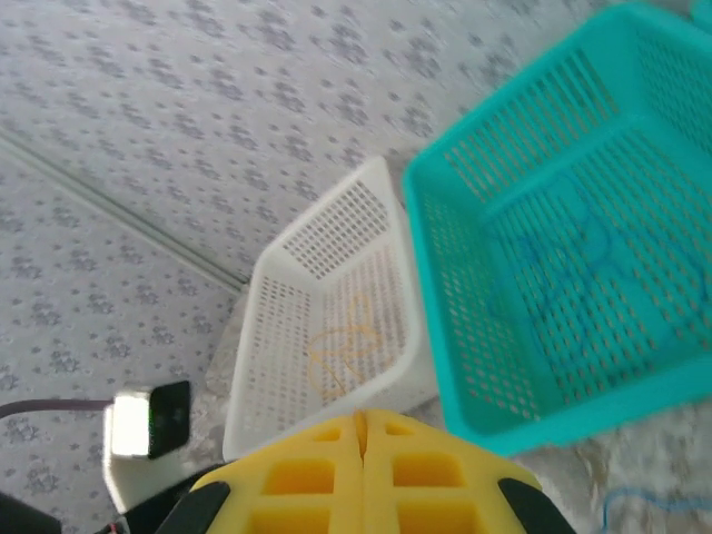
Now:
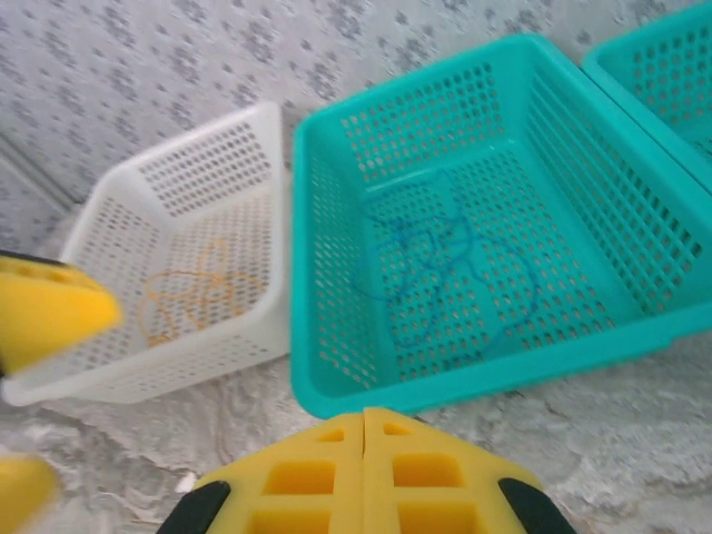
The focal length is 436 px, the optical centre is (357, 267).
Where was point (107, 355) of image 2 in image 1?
[292, 414]
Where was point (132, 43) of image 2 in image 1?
[255, 146]
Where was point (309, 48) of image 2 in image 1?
[397, 98]
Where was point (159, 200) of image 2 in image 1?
[305, 268]
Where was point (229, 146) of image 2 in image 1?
[350, 205]
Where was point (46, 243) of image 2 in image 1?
[229, 322]
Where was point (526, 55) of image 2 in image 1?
[622, 25]
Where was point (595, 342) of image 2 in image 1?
out of view
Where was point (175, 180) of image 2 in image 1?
[313, 248]
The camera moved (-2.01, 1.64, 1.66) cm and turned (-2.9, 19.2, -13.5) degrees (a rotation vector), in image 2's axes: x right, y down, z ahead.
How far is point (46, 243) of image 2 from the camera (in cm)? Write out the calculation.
Same point in image 1: (229, 322)
Lens distortion: small
With the camera's turn undone = (229, 322) rotated by (2.9, -19.2, 13.5) degrees = (38, 251)
Disparity in x = 38 − 46 = -8 px, too small to triangulate
Estimated depth ≈ 74.8 cm
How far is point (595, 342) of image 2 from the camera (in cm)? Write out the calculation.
Same point in image 1: out of view, so can't triangulate
Estimated depth ≈ 21.5 cm
